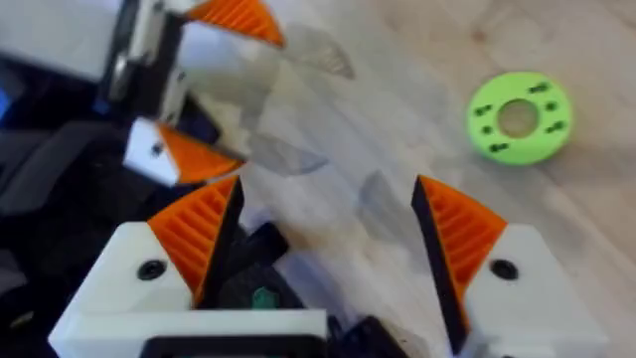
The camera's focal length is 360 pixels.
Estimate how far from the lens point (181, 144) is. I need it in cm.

Close to 29.3 centimeters.

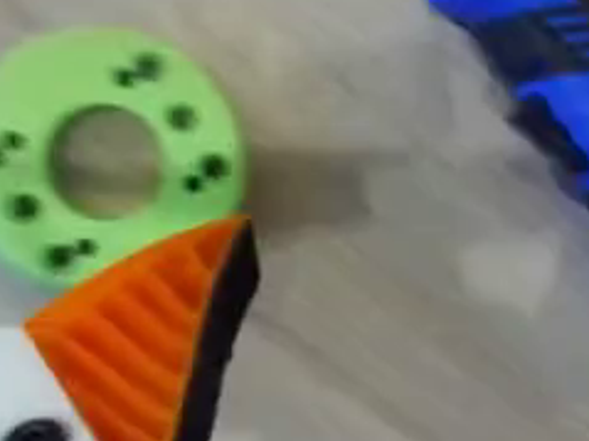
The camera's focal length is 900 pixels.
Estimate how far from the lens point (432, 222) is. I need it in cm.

Close to 34.1 centimeters.

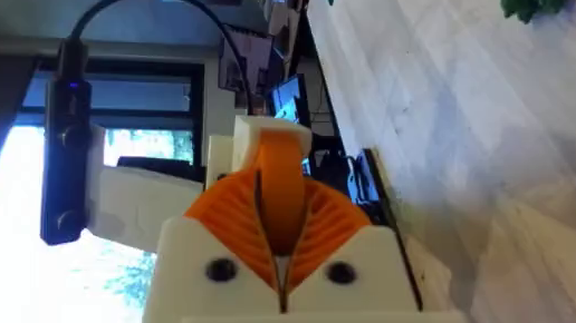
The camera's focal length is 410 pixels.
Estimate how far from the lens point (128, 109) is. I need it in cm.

Close to 320.9 centimeters.

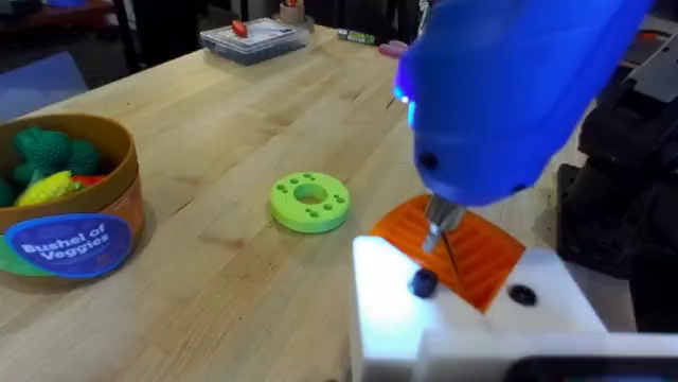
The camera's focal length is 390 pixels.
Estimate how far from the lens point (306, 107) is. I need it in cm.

Close to 63.4 centimeters.

